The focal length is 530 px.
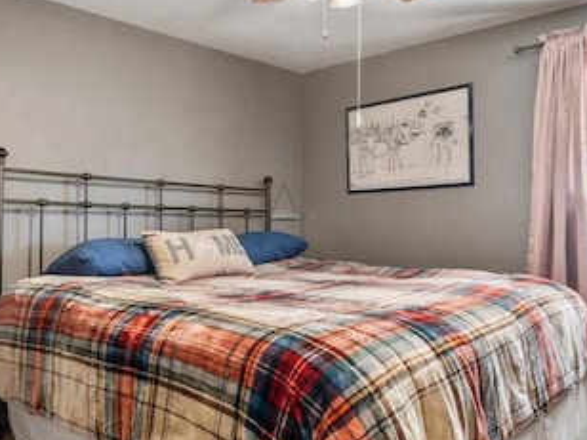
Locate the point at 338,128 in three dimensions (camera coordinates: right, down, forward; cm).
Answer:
(33, -71, 423)

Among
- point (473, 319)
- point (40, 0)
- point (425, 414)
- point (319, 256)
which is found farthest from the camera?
point (319, 256)

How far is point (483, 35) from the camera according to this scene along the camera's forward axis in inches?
138

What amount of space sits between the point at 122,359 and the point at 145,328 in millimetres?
127

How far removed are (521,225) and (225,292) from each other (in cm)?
201

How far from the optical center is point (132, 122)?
326cm

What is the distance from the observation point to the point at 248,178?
4037 mm

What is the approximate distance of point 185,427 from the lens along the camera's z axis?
4.72 ft

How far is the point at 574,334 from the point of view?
2.27m

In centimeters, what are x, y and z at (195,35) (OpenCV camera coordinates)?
(-66, -122, 350)

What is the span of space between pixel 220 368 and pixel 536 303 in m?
1.35

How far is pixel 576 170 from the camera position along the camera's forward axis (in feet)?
9.93

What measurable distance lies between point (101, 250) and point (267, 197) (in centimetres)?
174

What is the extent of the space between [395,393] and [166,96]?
2.74 m

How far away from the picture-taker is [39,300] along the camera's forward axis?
2.11 metres

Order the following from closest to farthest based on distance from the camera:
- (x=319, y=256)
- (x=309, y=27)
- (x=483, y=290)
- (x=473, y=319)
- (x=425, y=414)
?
(x=425, y=414) → (x=473, y=319) → (x=483, y=290) → (x=309, y=27) → (x=319, y=256)

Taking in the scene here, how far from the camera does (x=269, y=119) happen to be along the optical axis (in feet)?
13.8

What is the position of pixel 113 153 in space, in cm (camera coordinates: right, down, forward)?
(-110, -40, 316)

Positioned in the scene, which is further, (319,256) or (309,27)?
(319,256)

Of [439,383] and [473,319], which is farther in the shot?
[473,319]

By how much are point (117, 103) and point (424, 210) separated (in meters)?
2.15

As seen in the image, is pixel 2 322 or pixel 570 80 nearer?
pixel 2 322

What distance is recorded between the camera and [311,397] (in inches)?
46.5
